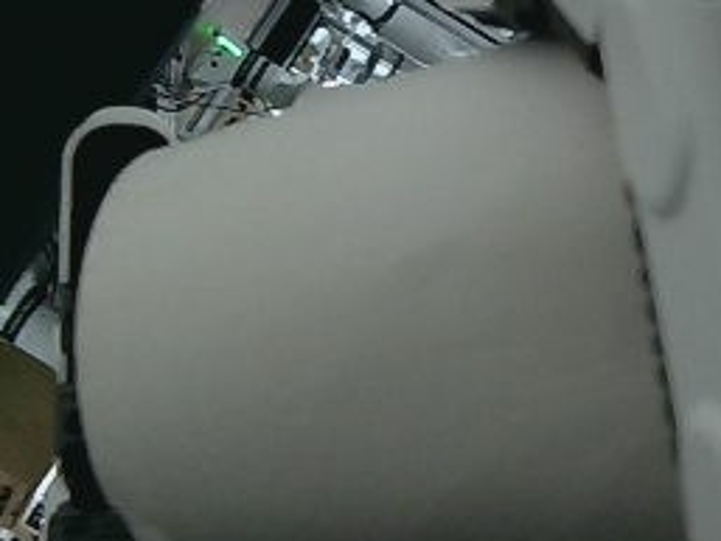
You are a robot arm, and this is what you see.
How far away does pixel (295, 385) sit from the point where this was shot? Use a full sentence.
Answer: From the viewpoint of this photo, pixel (295, 385) is 0.12 m away.
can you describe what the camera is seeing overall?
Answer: a big, smooth grey surface with a rounded left edge fills most of the view, with another pale surface along the right side. behind it at the top there are wires and metallic-looking parts, and the upper left is very dark. a bit of something brown shows at the lower left.
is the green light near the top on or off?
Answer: it's on, glowing bright green.
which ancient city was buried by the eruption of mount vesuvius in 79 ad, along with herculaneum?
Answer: pompeii was buried in that eruption.
In this photo, does the point at (354, 354) lie less than 0.054 m from the point the shot was taken from?
Answer: no
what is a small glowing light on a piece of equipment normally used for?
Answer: showing its power or status
Guess how far pixel (683, 466) is from the lens. Use a full sentence.
Answer: The distance between the camera and pixel (683, 466) comes out to 0.10 m.
